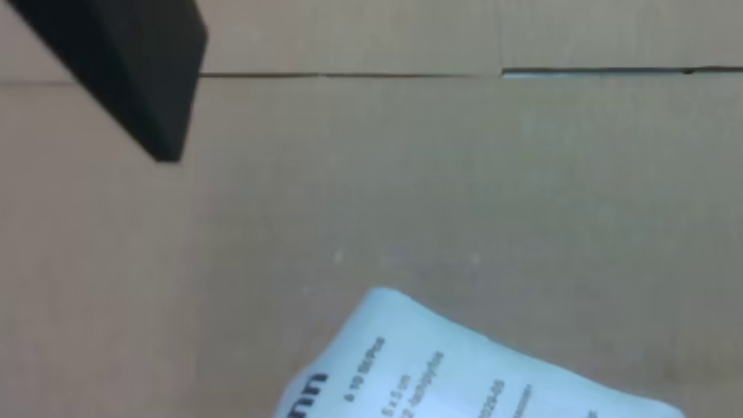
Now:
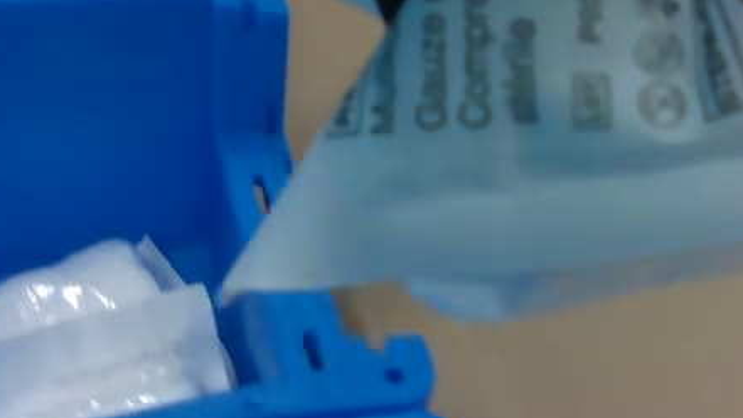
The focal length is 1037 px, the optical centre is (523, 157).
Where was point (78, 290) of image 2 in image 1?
out of view
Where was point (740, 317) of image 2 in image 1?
out of view
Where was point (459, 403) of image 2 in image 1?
out of view
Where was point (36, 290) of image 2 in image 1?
out of view
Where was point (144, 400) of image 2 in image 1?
out of view
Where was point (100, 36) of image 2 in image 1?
out of view
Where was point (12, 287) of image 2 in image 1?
out of view
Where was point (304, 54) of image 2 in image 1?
out of view
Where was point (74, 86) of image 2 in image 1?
out of view
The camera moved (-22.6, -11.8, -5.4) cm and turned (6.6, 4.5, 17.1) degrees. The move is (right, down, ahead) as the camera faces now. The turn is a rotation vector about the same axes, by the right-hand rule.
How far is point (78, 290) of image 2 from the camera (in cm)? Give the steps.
Same point in image 1: out of view, so can't triangulate
Depth by eye: about 31.5 cm
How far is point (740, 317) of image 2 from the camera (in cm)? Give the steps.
Same point in image 1: out of view, so can't triangulate
Depth by eye: about 35.9 cm
